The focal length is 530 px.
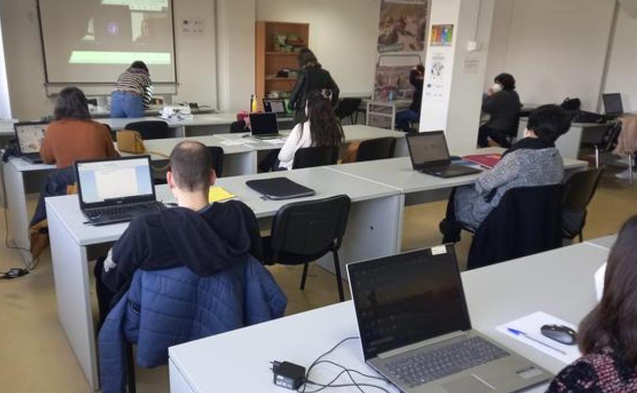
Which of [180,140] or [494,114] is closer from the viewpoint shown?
[180,140]

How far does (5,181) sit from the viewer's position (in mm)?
4190

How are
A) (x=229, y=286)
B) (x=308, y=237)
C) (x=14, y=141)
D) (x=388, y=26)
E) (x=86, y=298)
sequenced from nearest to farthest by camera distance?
(x=229, y=286) < (x=86, y=298) < (x=308, y=237) < (x=14, y=141) < (x=388, y=26)

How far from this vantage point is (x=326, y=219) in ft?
8.47

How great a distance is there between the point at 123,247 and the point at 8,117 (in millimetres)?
5580

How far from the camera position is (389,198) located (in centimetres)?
302

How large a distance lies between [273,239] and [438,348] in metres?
1.28

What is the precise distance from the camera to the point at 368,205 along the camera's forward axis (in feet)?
10.6

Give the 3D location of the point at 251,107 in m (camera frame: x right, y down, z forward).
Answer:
(-0.75, -1.01, 5.96)

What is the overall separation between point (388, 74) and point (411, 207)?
15.5ft

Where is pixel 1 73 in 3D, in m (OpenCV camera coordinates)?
(-3.69, -1.43, 6.15)

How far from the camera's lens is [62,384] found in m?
2.32

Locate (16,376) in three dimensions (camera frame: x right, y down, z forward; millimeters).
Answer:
(-1352, 804, 2365)

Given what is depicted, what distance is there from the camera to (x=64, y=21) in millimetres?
6567

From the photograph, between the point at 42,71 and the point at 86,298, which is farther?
the point at 42,71

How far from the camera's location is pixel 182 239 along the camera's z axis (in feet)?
5.61

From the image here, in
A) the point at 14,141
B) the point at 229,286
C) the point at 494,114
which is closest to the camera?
the point at 229,286

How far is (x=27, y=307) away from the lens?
298 centimetres

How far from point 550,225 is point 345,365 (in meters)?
2.05

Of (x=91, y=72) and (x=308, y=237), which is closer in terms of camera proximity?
(x=308, y=237)

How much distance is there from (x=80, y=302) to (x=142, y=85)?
3721mm

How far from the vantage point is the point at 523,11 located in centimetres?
667

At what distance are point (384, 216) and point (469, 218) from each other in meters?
0.57
